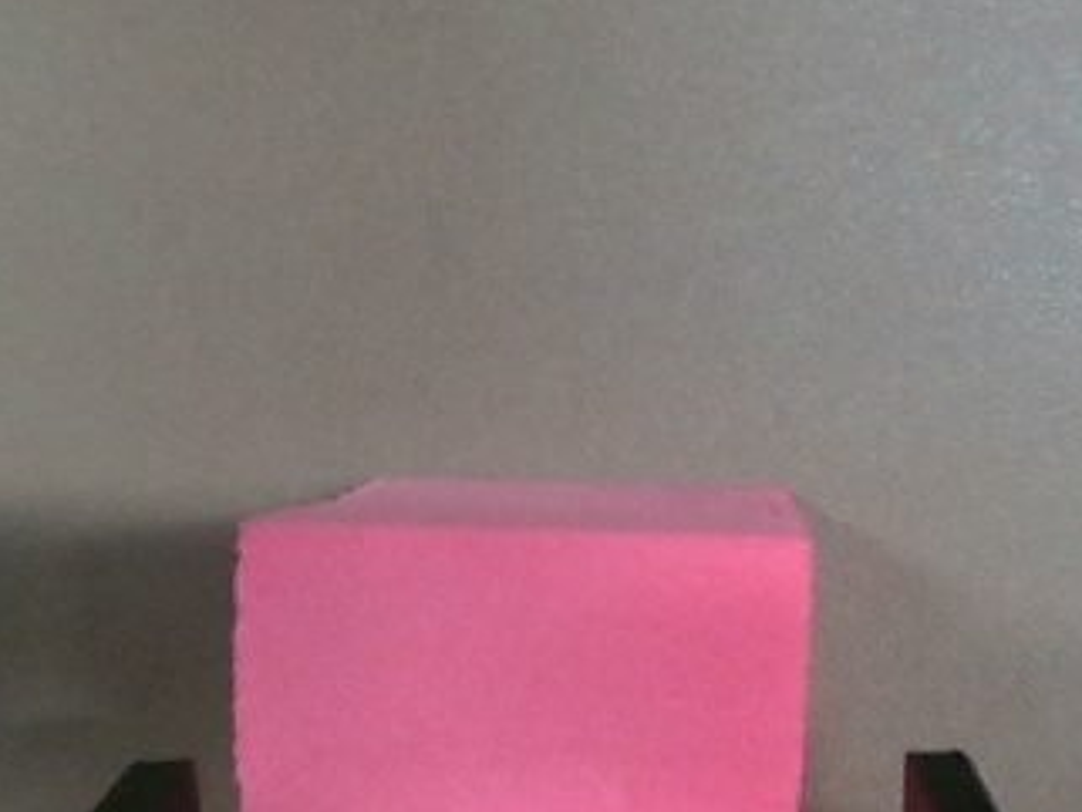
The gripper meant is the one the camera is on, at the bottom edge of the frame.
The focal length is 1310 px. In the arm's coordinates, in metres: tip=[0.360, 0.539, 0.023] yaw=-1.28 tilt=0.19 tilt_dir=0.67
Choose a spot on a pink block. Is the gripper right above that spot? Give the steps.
Pink block: pixel (524, 695)
Spot straight below the gripper: (555, 786)
Gap right in the image ≈ 0.001 m
Gap up in the image ≈ 0.018 m
Image right, in the arm's axes = (cos(yaw), sin(yaw)) = (cos(-1.28), sin(-1.28)) = (0.287, -0.958)
Image up, in the arm's axes = (-sin(yaw), cos(yaw)) = (0.958, 0.287)
Move = gap right × image right + gap up × image up = 0.001 × (0.287, -0.958) + 0.018 × (0.958, 0.287) = (0.018, 0.004) m
New position = tip + move = (0.360, 0.539) + (0.018, 0.004) = (0.378, 0.543) m
Length of the move = √(0.018² + 0.004²) = 0.018 m
Lined up (within 0.02 m)? 0.018 < 0.02, so yes
